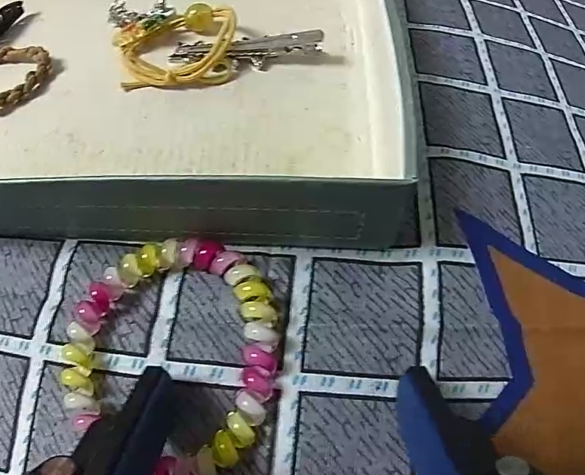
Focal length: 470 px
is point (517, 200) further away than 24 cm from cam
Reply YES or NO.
NO
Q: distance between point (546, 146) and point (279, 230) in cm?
12.4 cm
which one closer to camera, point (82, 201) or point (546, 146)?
point (82, 201)
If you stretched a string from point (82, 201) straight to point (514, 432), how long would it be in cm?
14.2 cm
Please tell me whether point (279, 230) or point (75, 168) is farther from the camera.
point (75, 168)
